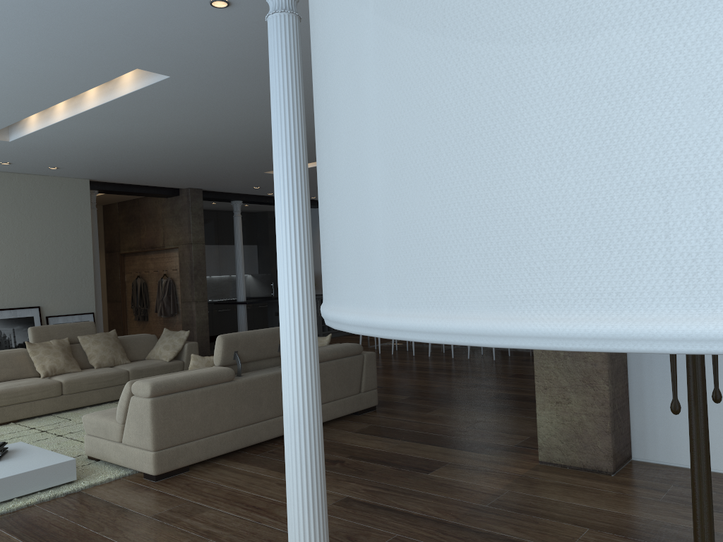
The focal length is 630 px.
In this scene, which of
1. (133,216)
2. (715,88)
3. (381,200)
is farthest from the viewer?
(133,216)

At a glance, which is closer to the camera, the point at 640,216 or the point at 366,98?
the point at 640,216

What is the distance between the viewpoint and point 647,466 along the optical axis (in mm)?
4226

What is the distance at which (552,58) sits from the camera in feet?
1.03

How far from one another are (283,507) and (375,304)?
3693 mm

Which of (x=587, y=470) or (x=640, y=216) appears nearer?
(x=640, y=216)

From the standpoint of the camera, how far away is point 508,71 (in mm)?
329

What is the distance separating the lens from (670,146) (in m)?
0.29

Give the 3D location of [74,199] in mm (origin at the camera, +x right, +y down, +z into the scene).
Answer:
(-4239, -1058, 9247)

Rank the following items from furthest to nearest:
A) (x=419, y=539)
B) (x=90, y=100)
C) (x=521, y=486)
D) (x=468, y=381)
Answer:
1. (x=468, y=381)
2. (x=90, y=100)
3. (x=521, y=486)
4. (x=419, y=539)

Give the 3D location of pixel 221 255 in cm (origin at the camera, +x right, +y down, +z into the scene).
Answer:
(-327, -37, 1463)

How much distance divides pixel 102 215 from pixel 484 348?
315 inches

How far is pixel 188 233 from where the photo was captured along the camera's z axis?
10.9m

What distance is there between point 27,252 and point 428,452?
263 inches

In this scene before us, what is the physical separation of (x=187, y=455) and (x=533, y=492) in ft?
7.99

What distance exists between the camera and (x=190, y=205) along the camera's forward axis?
1082 centimetres

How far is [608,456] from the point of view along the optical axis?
4.08m

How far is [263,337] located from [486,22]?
519cm

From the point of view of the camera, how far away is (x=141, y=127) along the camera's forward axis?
644cm

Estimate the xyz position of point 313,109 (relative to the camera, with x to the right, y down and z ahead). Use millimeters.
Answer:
(-467, -1565, 6045)

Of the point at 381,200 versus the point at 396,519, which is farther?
the point at 396,519

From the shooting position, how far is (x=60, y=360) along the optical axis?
7.17m

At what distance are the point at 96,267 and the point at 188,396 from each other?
20.1ft
